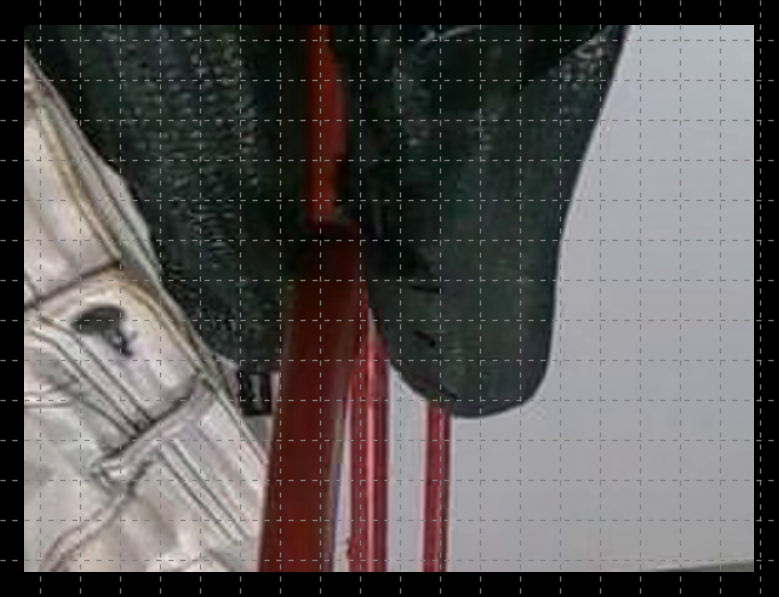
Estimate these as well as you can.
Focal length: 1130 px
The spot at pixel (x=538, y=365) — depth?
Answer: 8.8 centimetres
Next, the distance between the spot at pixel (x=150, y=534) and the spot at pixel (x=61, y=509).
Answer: 4.9 centimetres
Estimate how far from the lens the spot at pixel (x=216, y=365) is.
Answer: 43.9 centimetres
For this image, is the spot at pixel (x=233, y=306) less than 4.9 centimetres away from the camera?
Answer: no
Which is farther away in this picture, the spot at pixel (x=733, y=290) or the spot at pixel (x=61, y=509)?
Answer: the spot at pixel (x=733, y=290)
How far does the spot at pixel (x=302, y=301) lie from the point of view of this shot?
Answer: 7.3 centimetres
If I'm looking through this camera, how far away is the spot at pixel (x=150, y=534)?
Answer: 43.9 centimetres
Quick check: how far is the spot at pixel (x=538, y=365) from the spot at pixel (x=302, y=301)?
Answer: 2.3 centimetres
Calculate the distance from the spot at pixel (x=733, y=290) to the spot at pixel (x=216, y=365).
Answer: 21.3 centimetres
